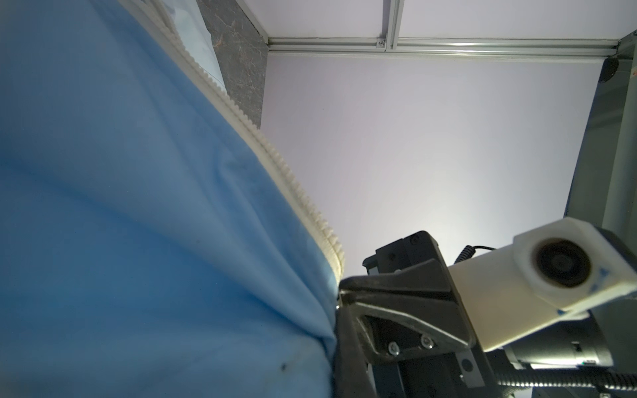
Along the camera's viewing axis, the point at 570,361 is 5.8 in out.
Measured from the camera, the point at 410,305 is 4.0 in away.
The point at 466,109 is at a depth of 26.1 in.
